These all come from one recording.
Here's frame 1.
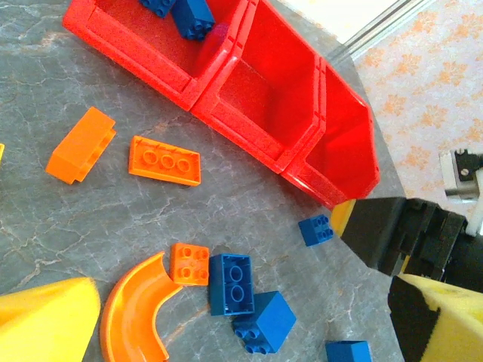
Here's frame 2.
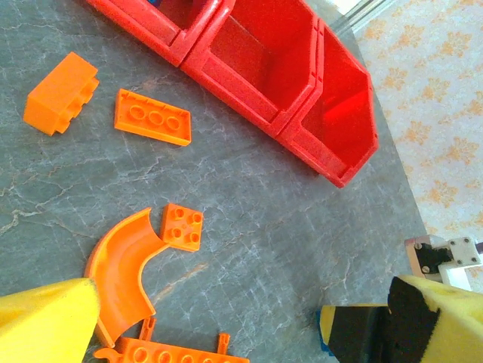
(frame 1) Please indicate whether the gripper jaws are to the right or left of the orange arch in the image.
Right.
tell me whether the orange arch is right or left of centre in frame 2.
Left.
